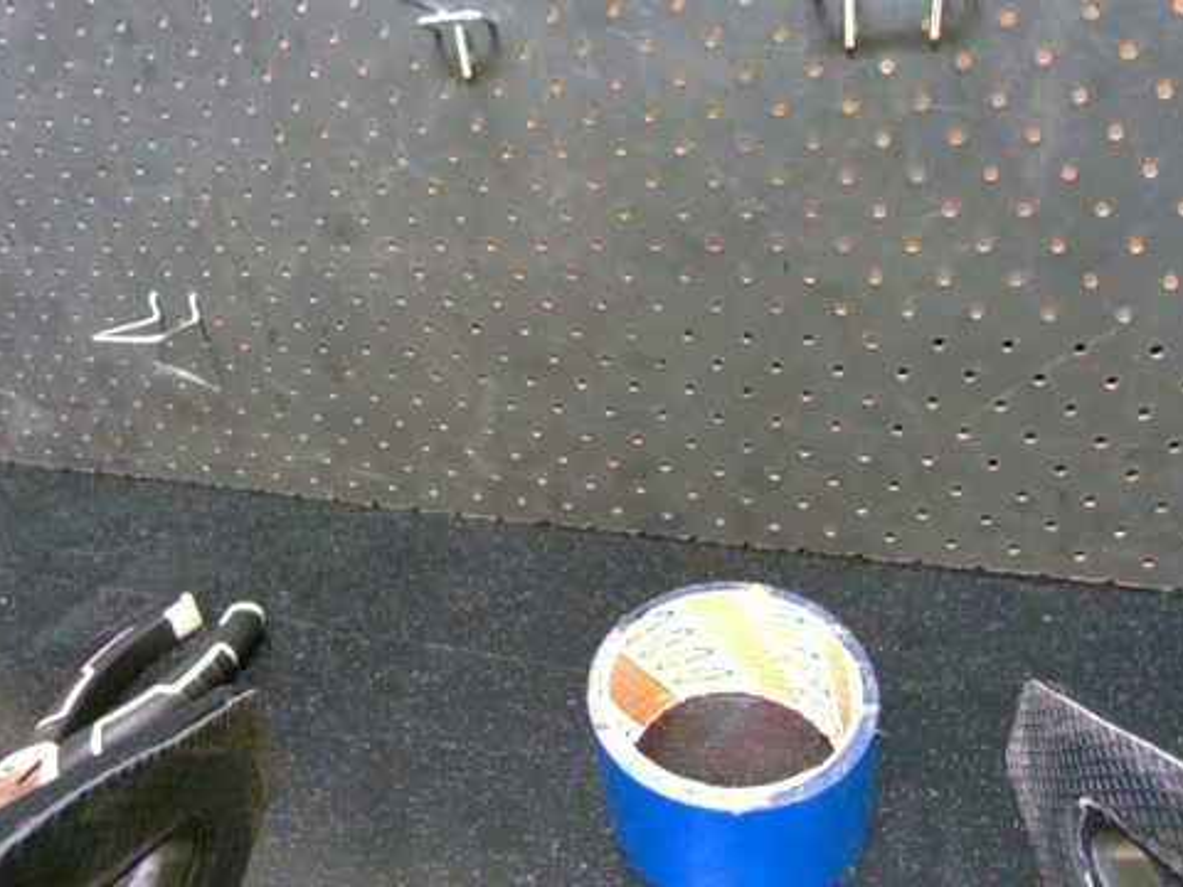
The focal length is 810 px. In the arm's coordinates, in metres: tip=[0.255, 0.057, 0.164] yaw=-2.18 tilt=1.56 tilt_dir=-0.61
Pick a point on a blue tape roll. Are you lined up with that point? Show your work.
Blue tape roll: at (733, 725)
Going straight down, the gripper lands: below the picture
Error right in the picture ~ 0.019 m
Error up in the picture ~ 0.139 m
Picture right, in the arm's axes = (cos(yaw), sin(yaw)) = (cos(-2.18), sin(-2.18)) = (-0.572, -0.820)
Picture up, in the arm's axes = (-sin(yaw), cos(yaw)) = (0.820, -0.572)
Move = error right * picture right + error up * picture up = 0.019 * (-0.572, -0.820) + 0.139 * (0.820, -0.572) = (0.103, -0.095) m
New position = tip + move = (0.255, 0.057) + (0.103, -0.095) = (0.358, -0.038) m
Length of the move = sqrt(0.103**2 + (-0.095)**2) = 0.140 m
Lined up (within 0.02 m)? 0.140 >= 0.02, so no
